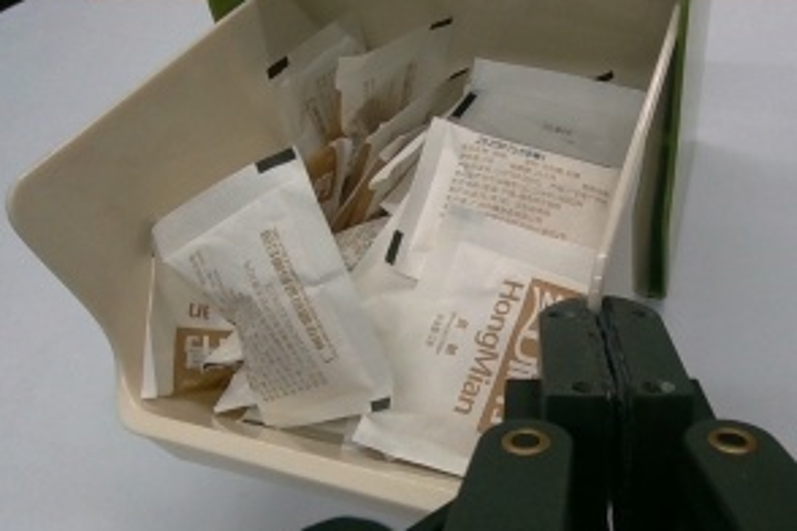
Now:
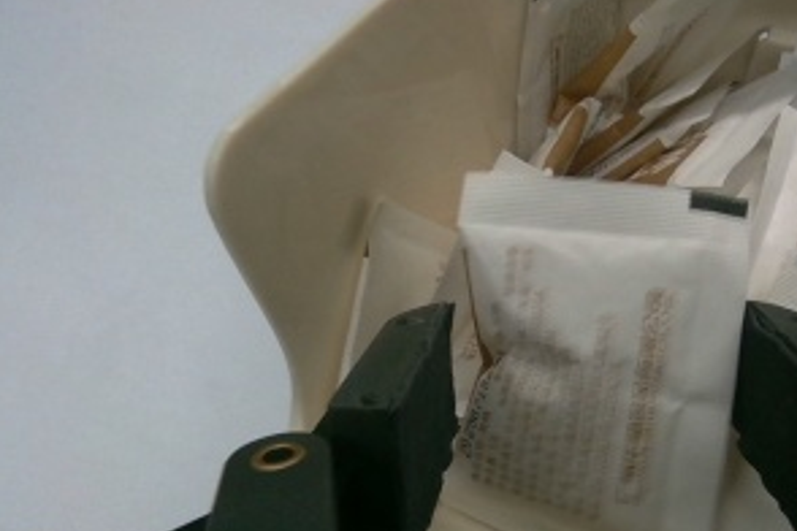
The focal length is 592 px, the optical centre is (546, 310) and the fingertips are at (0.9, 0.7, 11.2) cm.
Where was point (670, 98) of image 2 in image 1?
[386, 128]
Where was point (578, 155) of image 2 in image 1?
[346, 181]
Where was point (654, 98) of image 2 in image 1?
[377, 130]
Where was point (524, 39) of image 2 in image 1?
[276, 106]
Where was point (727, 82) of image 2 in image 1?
[435, 110]
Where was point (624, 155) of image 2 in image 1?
[366, 173]
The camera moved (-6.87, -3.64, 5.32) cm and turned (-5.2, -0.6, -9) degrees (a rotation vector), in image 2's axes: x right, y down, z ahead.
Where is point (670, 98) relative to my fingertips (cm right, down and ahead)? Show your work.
In image 1: (386, 128)
Lens distortion: small
Corrected for the turn = (386, 128) rotated by (5.2, 0.6, 9) degrees = (423, 45)
Disparity in x = 423 − 670 = -247 px
Pixels from centre = 423 − 546 = -123 px
Depth = (focal length × move right − pixels from centre × move ahead) / disparity = (592 × (-6.87) − (-123) × 5.32) / (-247) = (-4067.04 − (-654.36)) / (-247) = -3412.68 / (-247) = 13.8 cm
Right of the camera = (x − centre x) × depth / focal length = (670 − 546) × 13.8 / 592 = 2.9 cm
Down from the camera = (y − centre y) × depth / focal length = (98 − 310) × 13.8 / 592 = -4.9 cm
From the fingertips = (right, down, depth) − fingertips = (2.9, -4.9, 13.8) − (0.9, 0.7, 11.2) = (2.0, -5.6, 2.6) cm
Between the fingers? no
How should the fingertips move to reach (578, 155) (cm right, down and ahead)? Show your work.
In image 1: (346, 181)
Lens distortion: small
Corrected for the turn = (346, 181) rotated by (5.2, 0.6, 9) degrees = (375, 94)
Disparity in x = 375 − 578 = -203 px
Pixels from centre = 375 − 546 = -171 px
Depth = (focal length × move right − pixels from centre × move ahead) / disparity = (592 × (-6.87) − (-171) × 5.32) / (-203) = (-4067.04 − (-909.72)) / (-203) = -3157.32 / (-203) = 15.6 cm
Right of the camera = (x − centre x) × depth / focal length = (578 − 546) × 15.6 / 592 = 0.8 cm
Down from the camera = (y − centre y) × depth / focal length = (155 − 310) × 15.6 / 592 = -4.1 cm
From the fingertips = (right, down, depth) − fingertips = (0.8, -4.1, 15.6) − (0.9, 0.7, 11.2) = (-0.1, -4.8, 4.4) cm
Between the fingers? no
